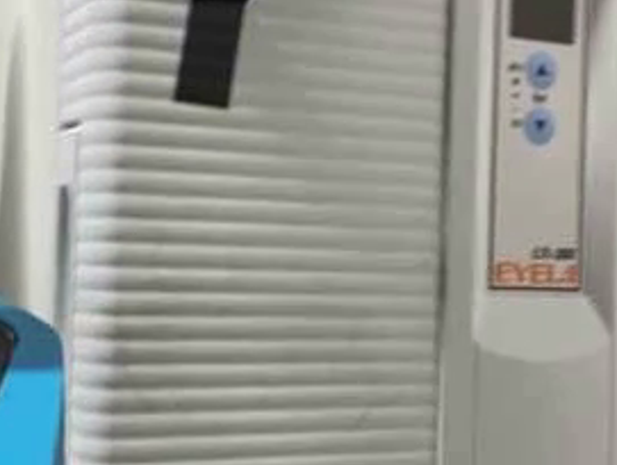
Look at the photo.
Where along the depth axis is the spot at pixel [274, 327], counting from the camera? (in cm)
32.0 centimeters
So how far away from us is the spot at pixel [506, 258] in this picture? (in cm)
36.4 centimeters
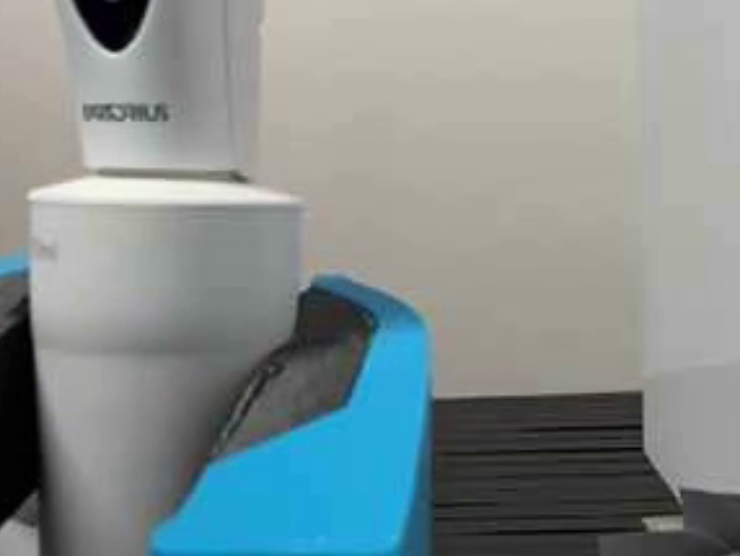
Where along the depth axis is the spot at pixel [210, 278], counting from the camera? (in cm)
11.1 centimeters
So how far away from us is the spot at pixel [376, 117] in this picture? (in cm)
93.8 centimeters
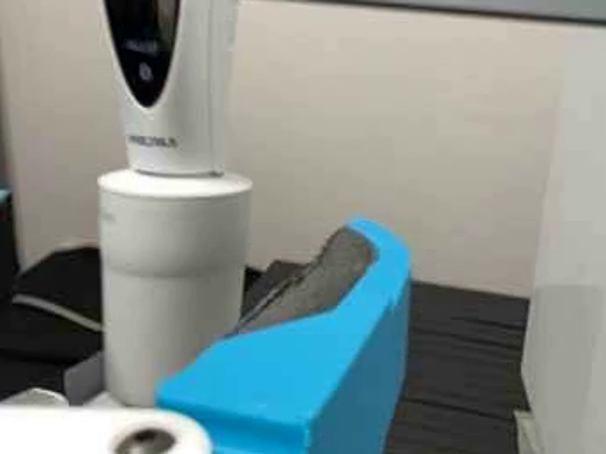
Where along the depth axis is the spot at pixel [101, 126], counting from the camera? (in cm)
106.3 centimeters
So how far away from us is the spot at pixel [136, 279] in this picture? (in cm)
19.3 centimeters
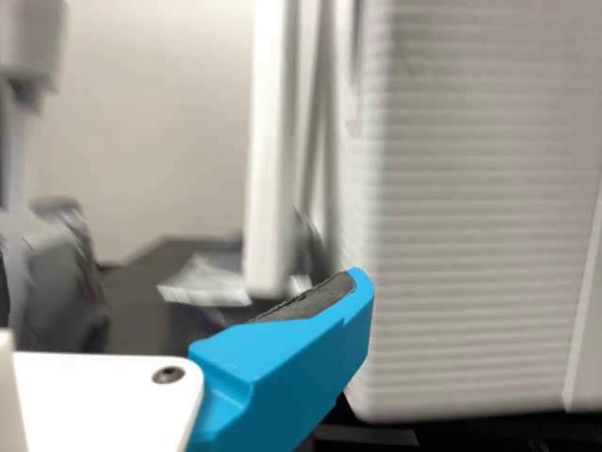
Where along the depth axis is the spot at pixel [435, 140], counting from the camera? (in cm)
19.7 centimeters
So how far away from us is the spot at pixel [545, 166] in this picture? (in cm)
20.4 centimeters
